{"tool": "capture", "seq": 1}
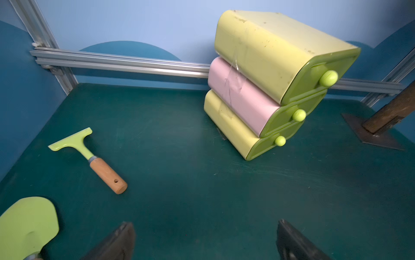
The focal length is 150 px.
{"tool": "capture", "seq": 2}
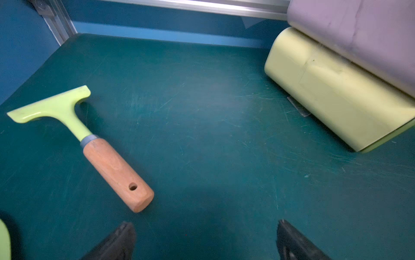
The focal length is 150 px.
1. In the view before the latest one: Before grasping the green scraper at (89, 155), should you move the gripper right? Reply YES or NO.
NO.
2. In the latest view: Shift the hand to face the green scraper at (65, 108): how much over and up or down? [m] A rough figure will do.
0.16 m to the left / 0.04 m up.
